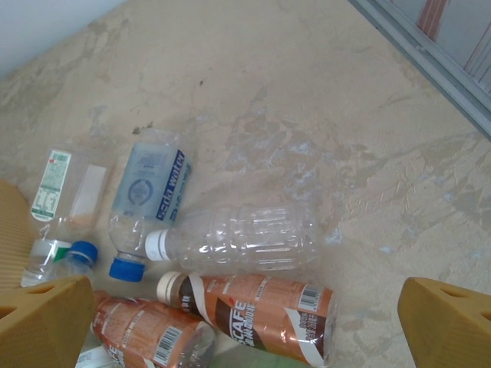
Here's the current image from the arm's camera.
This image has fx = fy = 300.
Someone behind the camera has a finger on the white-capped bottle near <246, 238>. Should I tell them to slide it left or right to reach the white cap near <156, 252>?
left

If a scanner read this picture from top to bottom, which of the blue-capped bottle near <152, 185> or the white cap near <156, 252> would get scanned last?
the white cap

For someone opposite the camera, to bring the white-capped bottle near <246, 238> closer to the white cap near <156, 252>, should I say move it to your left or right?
right

